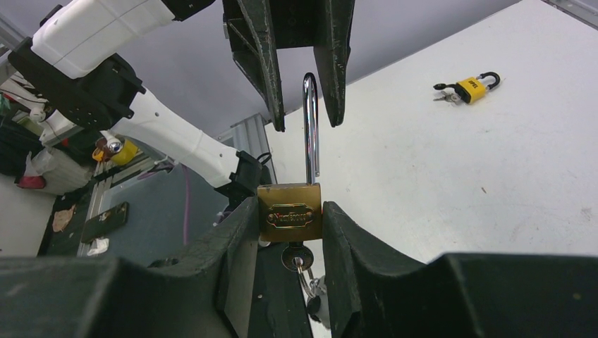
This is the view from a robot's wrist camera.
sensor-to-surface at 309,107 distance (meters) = 0.147
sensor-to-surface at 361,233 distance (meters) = 0.100
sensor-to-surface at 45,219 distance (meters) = 2.274
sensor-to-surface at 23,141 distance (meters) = 1.962
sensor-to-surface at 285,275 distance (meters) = 0.552
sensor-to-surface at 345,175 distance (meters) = 0.626
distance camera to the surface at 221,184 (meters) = 0.541
